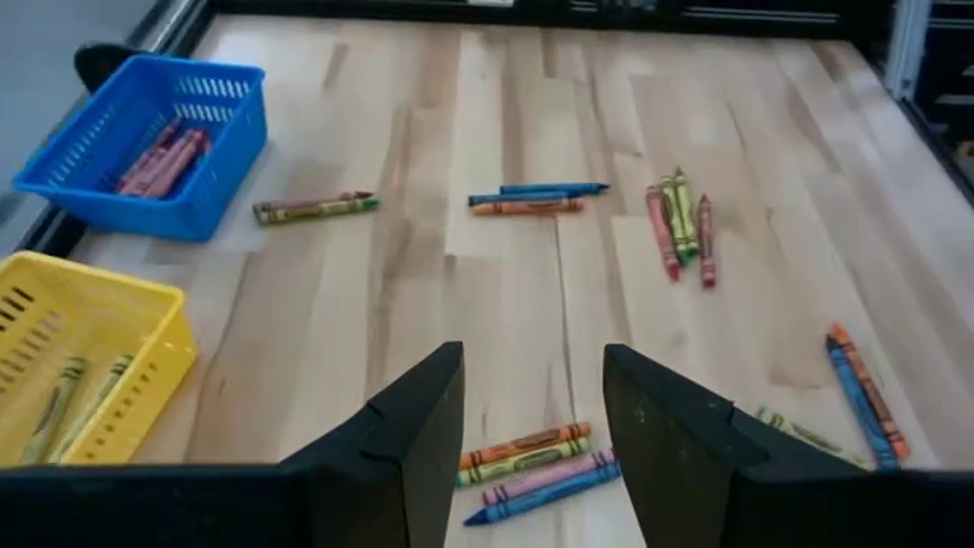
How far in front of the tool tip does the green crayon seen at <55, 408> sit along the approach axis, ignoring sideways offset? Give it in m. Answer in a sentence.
Measured along the approach axis, the fingertips are short of the green crayon seen at <55, 408> by 0.143 metres.
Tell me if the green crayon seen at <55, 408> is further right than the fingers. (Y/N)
N
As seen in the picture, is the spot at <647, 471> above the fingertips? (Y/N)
N.
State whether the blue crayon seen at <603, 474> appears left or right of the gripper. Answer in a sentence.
To grasp the blue crayon seen at <603, 474>, the jaws have to slide right.
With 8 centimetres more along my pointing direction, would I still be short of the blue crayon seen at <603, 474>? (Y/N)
Y
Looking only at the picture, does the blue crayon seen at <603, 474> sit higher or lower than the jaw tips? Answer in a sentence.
In the picture, the blue crayon seen at <603, 474> appears lower than the jaw tips.
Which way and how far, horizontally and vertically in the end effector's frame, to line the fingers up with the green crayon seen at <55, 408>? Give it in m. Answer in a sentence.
Move the gripper 0.264 metres to the left and 0.113 metres down.
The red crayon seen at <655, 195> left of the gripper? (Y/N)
N
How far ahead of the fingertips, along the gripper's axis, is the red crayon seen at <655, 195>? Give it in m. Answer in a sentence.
Looking down the gripper's axis, the fingertips are behind the red crayon seen at <655, 195> by 0.311 metres.
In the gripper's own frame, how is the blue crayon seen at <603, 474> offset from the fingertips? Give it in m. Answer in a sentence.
It's 0.053 metres to the right, 0.144 metres down and 0.128 metres forward in the gripper's frame.
